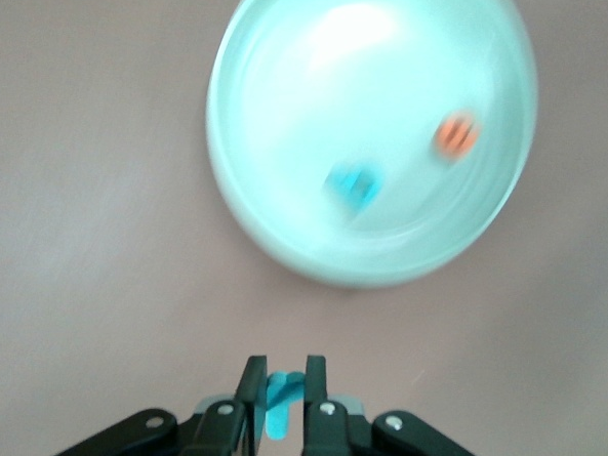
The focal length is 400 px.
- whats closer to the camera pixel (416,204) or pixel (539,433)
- Pixel (416,204).
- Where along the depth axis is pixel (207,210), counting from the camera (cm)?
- About 25.9 cm.
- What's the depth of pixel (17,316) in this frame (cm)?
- About 25.8 cm.
